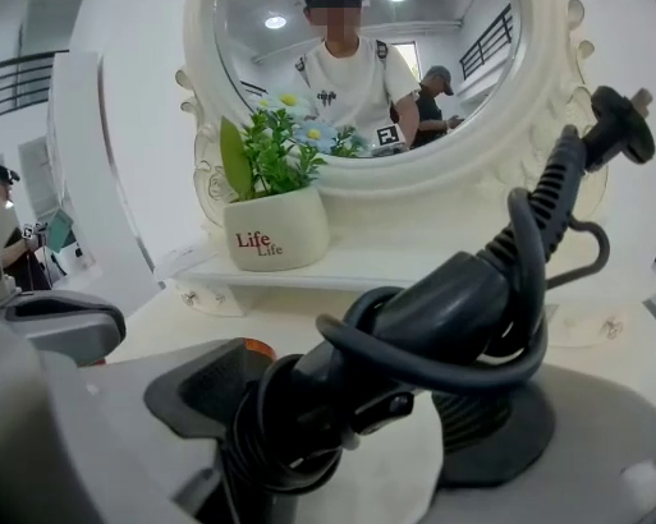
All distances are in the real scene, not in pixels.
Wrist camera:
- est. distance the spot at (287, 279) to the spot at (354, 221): 12.0 cm
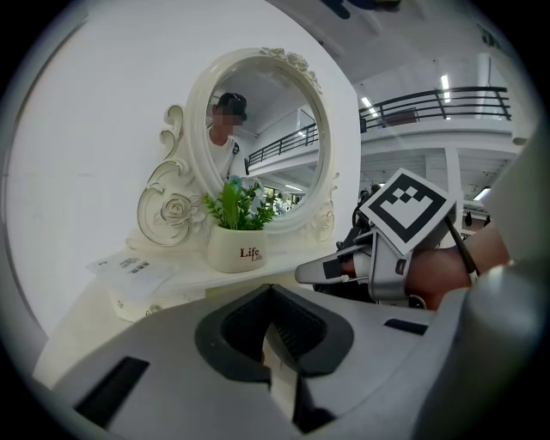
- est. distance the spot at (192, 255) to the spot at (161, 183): 17.0 cm
